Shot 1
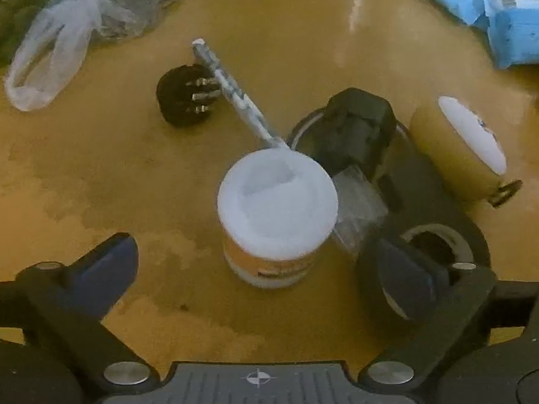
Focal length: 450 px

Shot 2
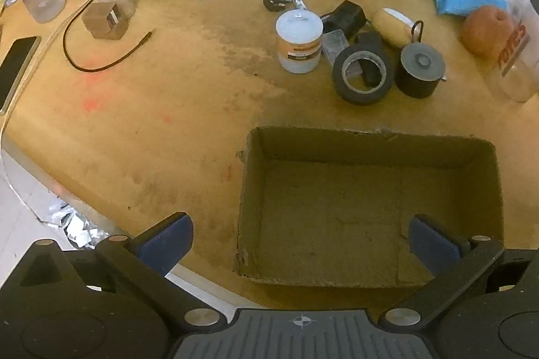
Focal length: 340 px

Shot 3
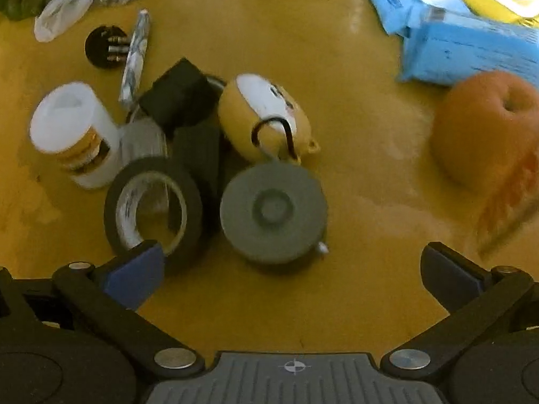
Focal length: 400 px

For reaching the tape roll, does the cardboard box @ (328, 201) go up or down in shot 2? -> up
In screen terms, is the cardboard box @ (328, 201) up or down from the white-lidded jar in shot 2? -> down
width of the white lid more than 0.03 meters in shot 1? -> yes
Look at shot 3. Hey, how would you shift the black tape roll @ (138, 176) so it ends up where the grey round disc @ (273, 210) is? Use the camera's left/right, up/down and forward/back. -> right: 0.085 meters, down: 0.016 meters, back: 0.019 meters
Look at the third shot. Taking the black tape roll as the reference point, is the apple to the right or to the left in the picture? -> right
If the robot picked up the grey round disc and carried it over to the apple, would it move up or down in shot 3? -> up
